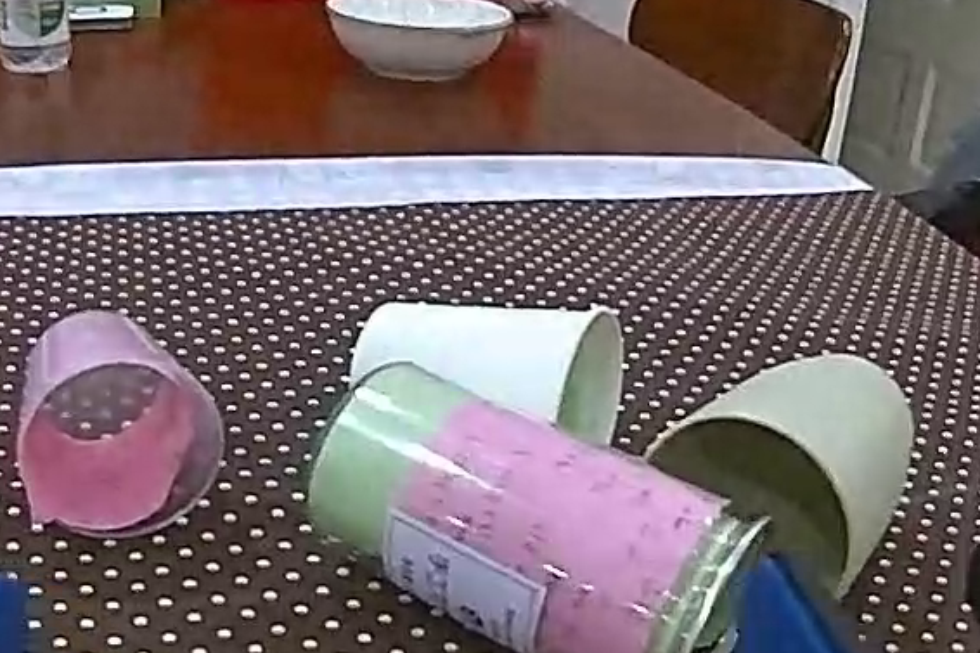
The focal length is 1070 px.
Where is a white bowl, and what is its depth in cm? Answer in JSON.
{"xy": [421, 33], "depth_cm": 90.1}
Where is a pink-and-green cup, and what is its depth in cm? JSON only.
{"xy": [522, 534], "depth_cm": 29.3}
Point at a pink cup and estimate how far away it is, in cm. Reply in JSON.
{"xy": [113, 433], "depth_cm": 37.1}
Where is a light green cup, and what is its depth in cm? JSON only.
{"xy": [802, 470], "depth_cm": 30.0}
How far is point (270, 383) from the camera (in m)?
0.46
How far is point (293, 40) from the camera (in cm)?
106.4
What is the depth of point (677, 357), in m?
0.50
